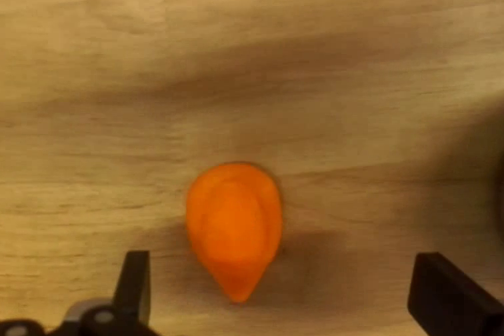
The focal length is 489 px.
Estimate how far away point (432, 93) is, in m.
0.183
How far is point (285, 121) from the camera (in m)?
0.191
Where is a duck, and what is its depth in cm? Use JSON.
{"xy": [235, 228], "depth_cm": 17.8}
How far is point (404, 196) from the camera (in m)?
0.195
